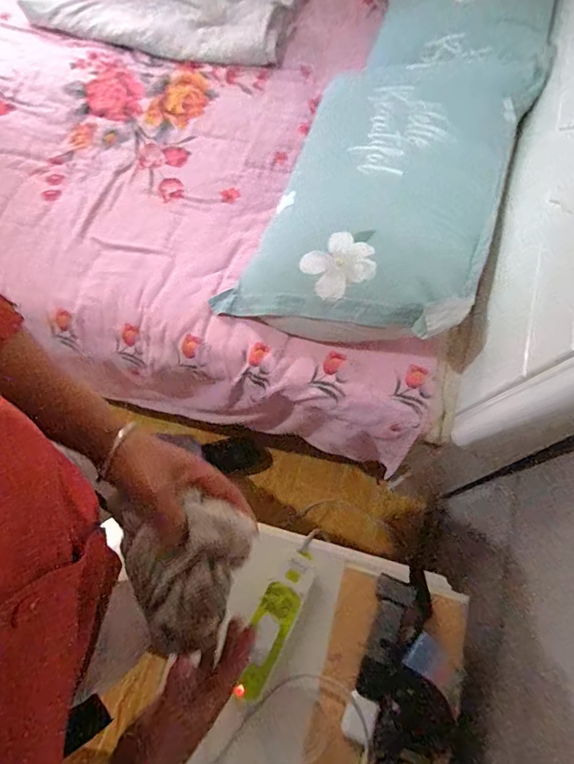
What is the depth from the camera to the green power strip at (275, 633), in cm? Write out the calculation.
Opposite edges: (308, 547), (237, 697)
Physical size across the view ≈ 24.1 cm
Size in pixels = sqrt((308 - 237)^2 + (697 - 547)^2) = 166 px
Focal length ≈ 450 px
Distance = focal length * physical size / size in pixels = 450 * 24.1 / 166 = 65.3 cm
